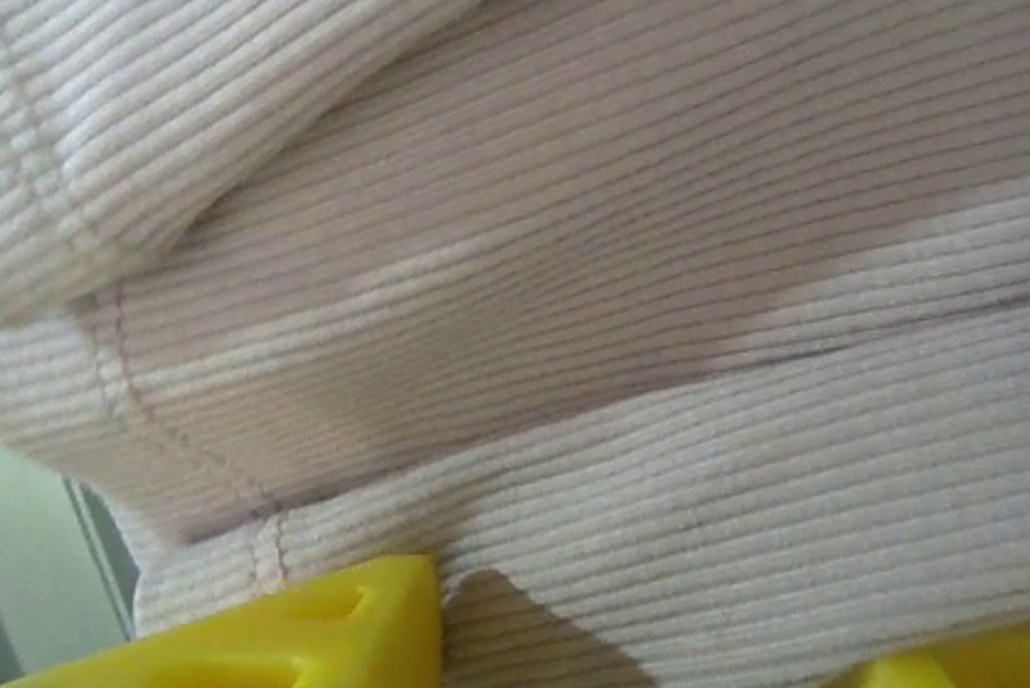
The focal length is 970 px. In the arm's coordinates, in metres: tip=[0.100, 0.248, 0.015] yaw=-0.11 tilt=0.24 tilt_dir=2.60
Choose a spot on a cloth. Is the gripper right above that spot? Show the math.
Cloth: at (831, 265)
Spot straight below the gripper: (617, 595)
Offset right in the picture: about 0.018 m
Offset up in the picture: about 0.034 m
Picture right, in the arm's axes = (cos(yaw), sin(yaw)) = (cos(-0.11), sin(-0.11)) = (0.994, -0.110)
Picture up, in the arm's axes = (-sin(yaw), cos(yaw)) = (0.110, 0.994)
Move = offset right * picture right + offset up * picture up = 0.018 * (0.994, -0.110) + 0.034 * (0.110, 0.994) = (0.022, 0.032) m
Goal = tip + move = (0.100, 0.248) + (0.022, 0.032) = (0.122, 0.280) m
Length of the move = sqrt(0.022^2 + 0.032^2) = 0.039 m
Lined up (within 0.02 m)? 0.039 >= 0.02, so no
